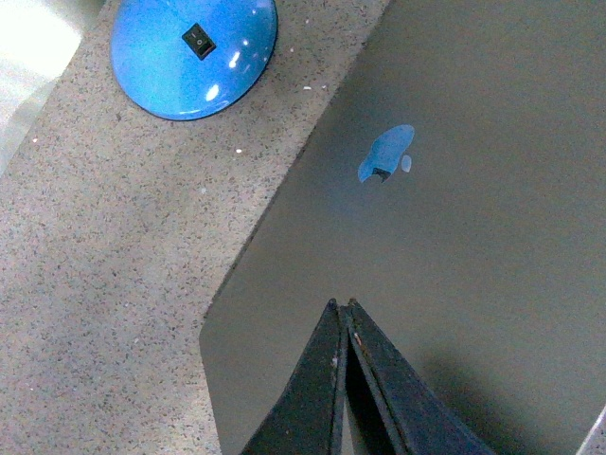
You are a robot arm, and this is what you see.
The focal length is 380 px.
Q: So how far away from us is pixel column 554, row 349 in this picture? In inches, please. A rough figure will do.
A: 4 inches
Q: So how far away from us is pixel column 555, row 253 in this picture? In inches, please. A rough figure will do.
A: 4 inches
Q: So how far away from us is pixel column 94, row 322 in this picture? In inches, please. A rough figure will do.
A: 11 inches
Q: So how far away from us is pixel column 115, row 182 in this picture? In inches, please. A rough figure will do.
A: 12 inches
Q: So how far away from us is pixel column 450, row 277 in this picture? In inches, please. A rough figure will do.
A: 5 inches
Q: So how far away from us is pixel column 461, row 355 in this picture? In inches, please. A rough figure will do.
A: 4 inches
